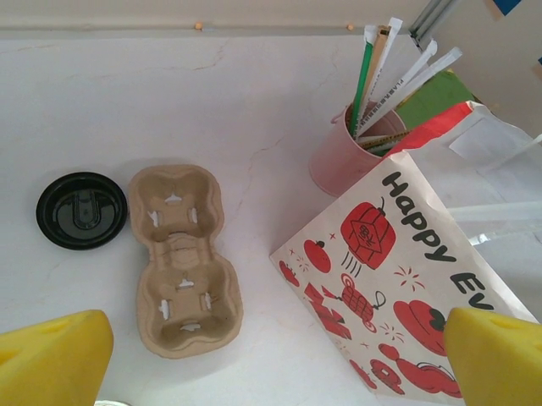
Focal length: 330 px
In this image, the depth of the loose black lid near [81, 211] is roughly 38.0 centimetres.
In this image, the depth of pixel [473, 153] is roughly 28.8 centimetres.
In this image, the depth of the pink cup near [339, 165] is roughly 44.5 centimetres.
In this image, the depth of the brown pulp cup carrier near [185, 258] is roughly 35.9 centimetres.
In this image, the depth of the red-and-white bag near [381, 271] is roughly 26.4 centimetres.
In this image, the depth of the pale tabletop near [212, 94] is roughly 51.5 centimetres.
